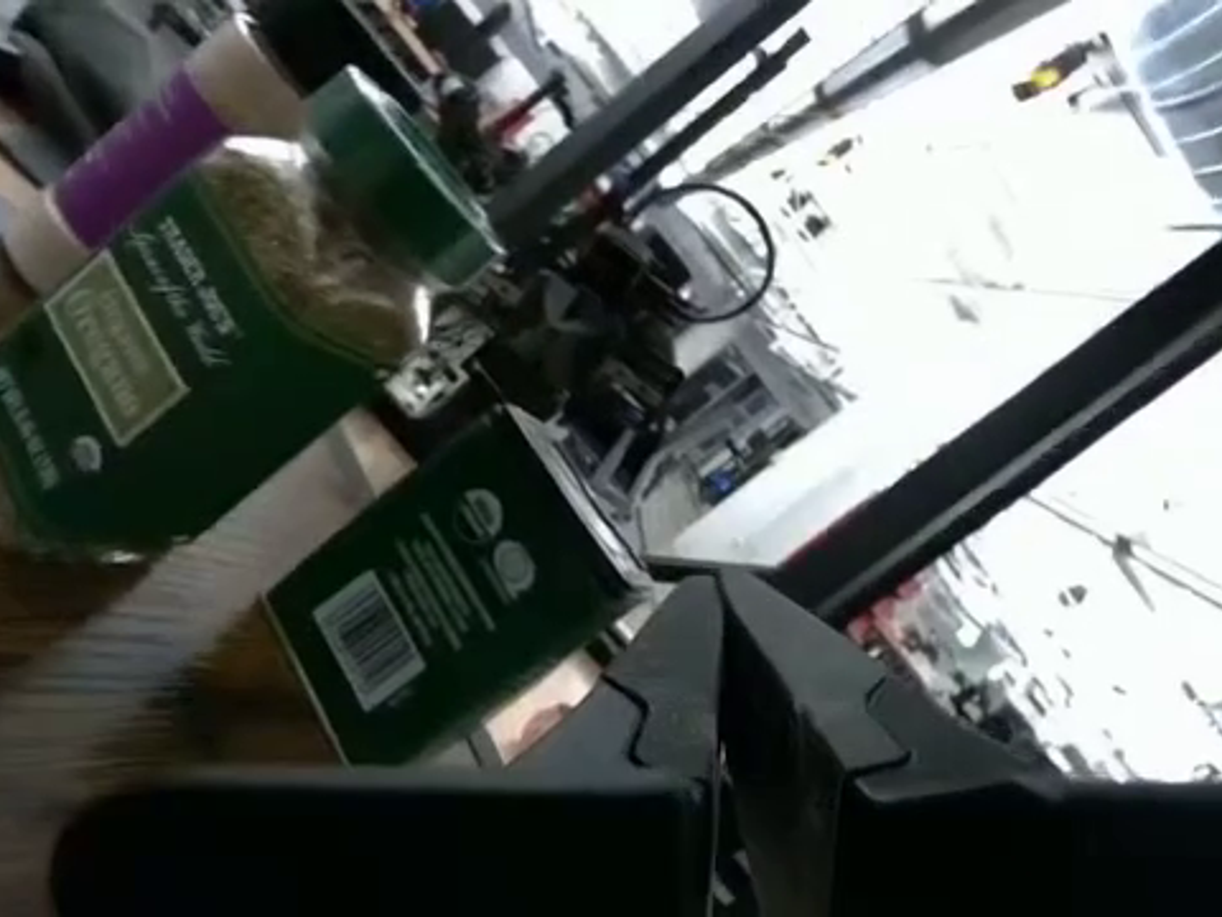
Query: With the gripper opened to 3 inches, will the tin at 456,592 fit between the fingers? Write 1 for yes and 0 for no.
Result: 1
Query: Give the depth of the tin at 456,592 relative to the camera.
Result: 19.5 centimeters.
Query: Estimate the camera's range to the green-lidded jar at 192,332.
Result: 14.7 centimeters.
